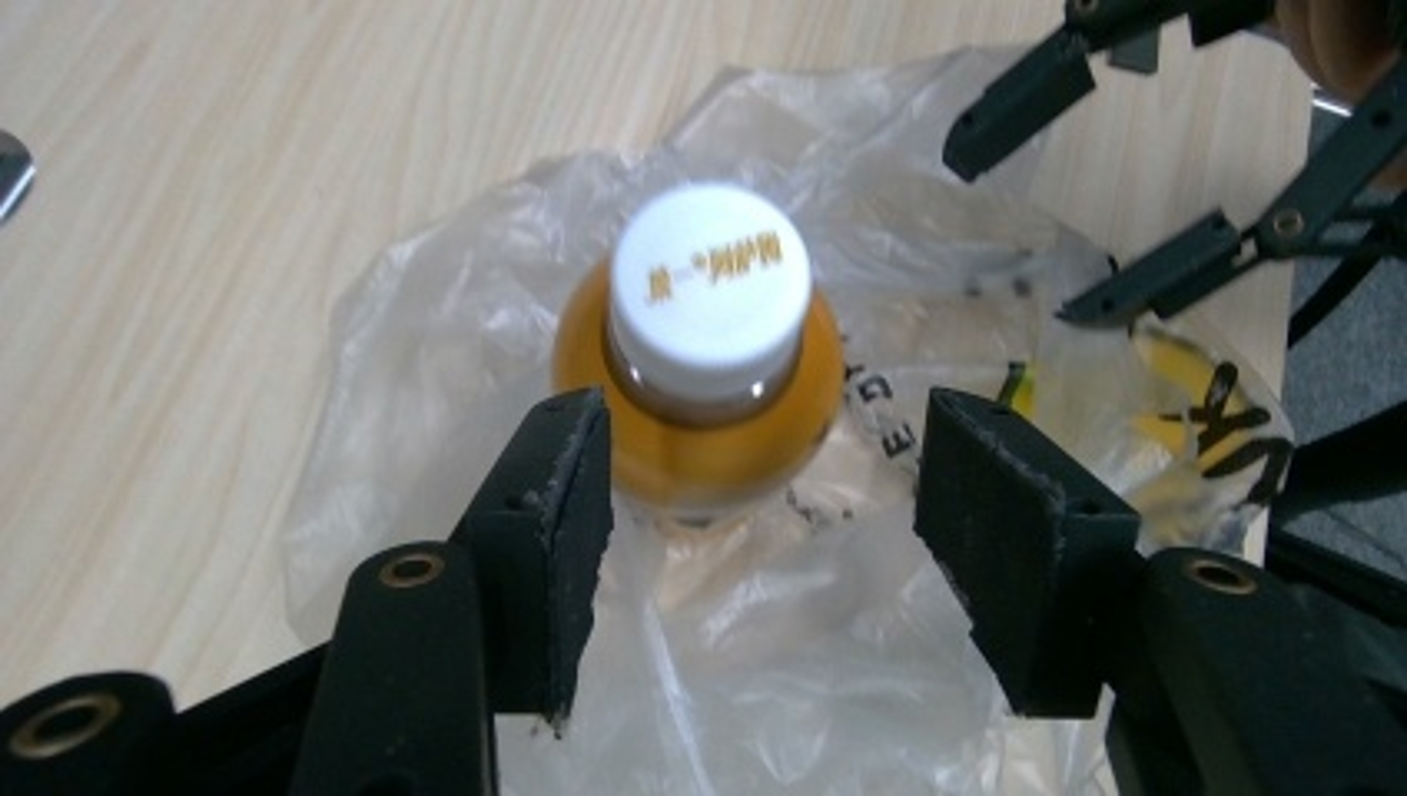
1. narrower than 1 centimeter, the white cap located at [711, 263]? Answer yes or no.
no
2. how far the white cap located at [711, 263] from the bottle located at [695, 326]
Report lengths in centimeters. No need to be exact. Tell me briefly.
Approximately 1 centimeter.
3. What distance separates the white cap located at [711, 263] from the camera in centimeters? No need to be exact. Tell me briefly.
10 centimeters or so.
